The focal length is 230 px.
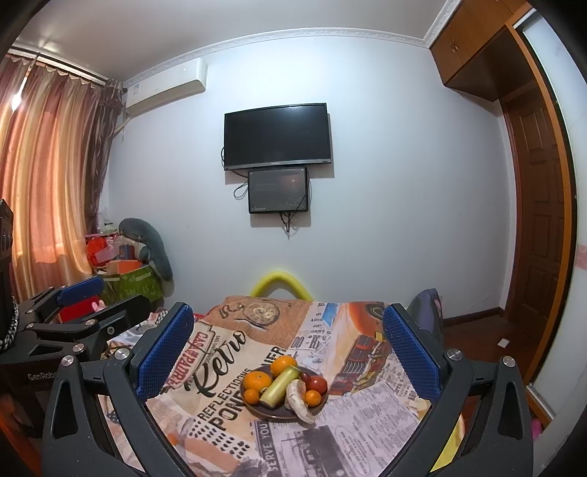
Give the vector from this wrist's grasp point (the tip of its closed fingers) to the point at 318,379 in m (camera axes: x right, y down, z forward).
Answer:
(0.070, 0.260, 0.297)

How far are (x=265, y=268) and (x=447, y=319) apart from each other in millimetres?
1584

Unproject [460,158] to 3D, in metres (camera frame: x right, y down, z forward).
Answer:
(1.367, -0.664, 1.298)

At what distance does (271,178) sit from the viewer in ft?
4.704

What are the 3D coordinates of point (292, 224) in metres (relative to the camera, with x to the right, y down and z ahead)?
(0.041, -0.126, 1.536)

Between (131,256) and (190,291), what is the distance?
56.4 centimetres

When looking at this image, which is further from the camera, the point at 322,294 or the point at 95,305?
the point at 322,294

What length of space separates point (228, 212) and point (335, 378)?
53.10 inches

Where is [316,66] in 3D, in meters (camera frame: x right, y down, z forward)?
(0.232, -1.349, 1.341)

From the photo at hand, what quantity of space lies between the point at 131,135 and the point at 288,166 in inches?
62.52

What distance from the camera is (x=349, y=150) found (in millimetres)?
1418

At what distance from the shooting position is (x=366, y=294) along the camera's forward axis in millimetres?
1537

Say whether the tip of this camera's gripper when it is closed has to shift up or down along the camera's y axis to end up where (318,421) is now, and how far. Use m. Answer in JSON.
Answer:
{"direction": "down", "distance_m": 0.316}

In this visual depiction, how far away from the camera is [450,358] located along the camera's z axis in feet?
0.224

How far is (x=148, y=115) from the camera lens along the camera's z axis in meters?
1.563

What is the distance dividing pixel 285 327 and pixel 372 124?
1.429 metres

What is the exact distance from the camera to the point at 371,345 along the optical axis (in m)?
0.583

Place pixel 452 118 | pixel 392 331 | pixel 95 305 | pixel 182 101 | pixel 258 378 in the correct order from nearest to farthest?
1. pixel 392 331
2. pixel 258 378
3. pixel 95 305
4. pixel 452 118
5. pixel 182 101

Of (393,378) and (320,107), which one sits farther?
(320,107)

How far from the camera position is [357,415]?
34.4cm

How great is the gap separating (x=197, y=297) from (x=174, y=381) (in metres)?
1.356

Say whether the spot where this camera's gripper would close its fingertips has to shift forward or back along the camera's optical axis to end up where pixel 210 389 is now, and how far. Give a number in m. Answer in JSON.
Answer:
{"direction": "forward", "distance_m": 0.301}

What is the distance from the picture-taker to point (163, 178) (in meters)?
1.608

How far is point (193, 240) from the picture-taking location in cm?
163.7

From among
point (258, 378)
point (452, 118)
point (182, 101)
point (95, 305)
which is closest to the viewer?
point (258, 378)

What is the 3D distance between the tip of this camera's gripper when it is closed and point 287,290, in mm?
1485

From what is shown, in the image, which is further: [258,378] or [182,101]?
[182,101]
